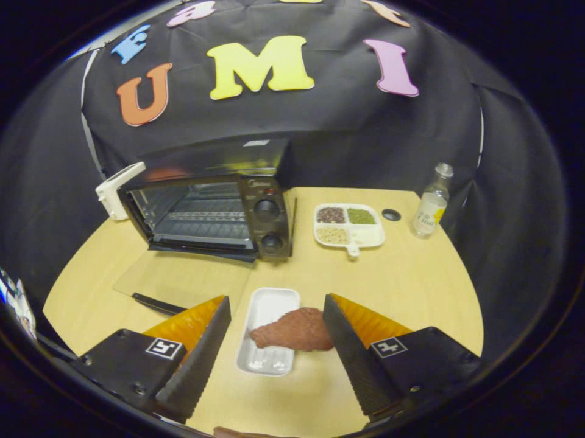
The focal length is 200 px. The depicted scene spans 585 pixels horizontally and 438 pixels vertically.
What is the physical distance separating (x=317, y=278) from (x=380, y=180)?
53.6 cm

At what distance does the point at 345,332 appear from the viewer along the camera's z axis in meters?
0.092

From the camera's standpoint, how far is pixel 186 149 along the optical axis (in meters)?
0.619

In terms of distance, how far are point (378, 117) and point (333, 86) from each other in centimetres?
18.7

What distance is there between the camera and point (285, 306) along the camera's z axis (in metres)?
0.264

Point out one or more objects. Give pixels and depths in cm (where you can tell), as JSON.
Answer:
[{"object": "toaster oven", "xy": [214, 207], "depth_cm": 47.5}, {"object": "small dark cap", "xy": [390, 214], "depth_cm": 47.2}, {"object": "clear bottle", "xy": [431, 204]}, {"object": "white tray", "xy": [261, 359], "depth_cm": 19.5}, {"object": "table", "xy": [419, 286], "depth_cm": 28.7}]

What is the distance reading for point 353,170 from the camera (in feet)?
2.170

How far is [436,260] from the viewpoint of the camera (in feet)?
1.093

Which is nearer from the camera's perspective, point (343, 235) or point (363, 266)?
point (363, 266)

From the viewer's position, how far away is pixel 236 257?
355mm

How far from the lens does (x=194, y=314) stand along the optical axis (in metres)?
0.100

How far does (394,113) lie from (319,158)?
1.131ft

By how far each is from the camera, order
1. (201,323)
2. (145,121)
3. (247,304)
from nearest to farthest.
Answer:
(201,323) < (247,304) < (145,121)

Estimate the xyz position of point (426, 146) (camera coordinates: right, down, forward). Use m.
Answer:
(0.514, -0.313, 0.558)

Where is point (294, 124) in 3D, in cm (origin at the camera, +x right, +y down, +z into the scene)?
(1.2, -35.3, 56.9)

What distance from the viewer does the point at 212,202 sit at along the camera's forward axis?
49.3cm

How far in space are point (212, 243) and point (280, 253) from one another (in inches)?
5.61

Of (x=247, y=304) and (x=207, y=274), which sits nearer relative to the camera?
(x=247, y=304)
